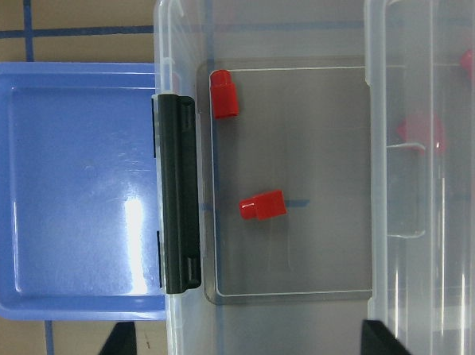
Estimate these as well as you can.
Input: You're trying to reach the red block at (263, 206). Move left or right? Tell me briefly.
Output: Right for the red block at (263, 206).
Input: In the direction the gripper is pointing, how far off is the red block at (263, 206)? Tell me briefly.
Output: Around 12.2 inches forward.
